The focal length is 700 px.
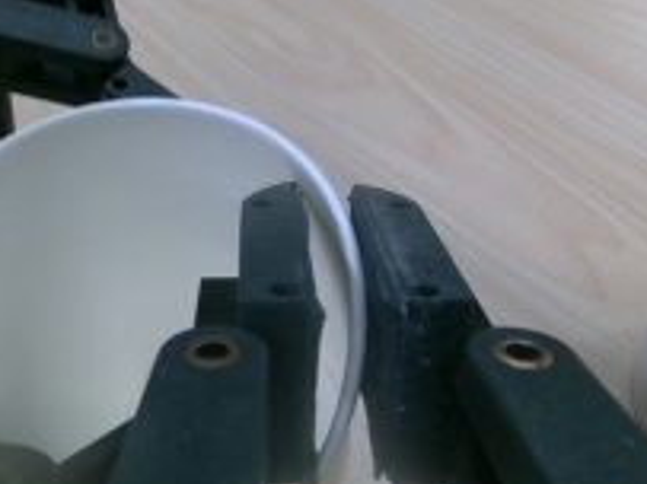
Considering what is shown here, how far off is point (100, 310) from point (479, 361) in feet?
0.250

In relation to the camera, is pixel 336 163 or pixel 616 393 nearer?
pixel 616 393

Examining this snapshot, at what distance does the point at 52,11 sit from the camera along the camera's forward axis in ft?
0.424

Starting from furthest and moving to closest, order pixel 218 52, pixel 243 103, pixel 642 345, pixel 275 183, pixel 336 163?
pixel 218 52
pixel 243 103
pixel 336 163
pixel 642 345
pixel 275 183

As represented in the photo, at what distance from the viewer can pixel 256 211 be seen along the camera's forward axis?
88 mm

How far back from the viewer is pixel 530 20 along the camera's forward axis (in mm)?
321

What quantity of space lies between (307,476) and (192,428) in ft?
0.092

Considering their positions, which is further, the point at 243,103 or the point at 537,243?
the point at 243,103

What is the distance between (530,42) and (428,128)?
6.9 centimetres

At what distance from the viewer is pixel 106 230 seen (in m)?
0.113

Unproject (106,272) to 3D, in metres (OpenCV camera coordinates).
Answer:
(-0.038, 0.005, 0.119)

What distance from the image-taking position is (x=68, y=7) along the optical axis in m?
0.140

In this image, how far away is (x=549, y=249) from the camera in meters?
0.243

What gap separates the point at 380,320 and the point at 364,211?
0.81 inches

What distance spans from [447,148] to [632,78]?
0.082 m

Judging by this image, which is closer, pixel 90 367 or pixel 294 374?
pixel 294 374

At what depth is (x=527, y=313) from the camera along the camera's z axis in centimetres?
22.9

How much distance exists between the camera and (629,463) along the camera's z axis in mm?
57

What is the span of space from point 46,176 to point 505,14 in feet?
0.903

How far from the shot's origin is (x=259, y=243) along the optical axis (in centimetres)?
8.2

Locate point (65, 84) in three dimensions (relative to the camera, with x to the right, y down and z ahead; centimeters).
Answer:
(-5.3, -3.2, 13.6)

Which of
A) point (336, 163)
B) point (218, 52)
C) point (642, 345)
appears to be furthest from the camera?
point (218, 52)

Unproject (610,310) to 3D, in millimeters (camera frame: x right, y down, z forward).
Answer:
(89, 21, 227)
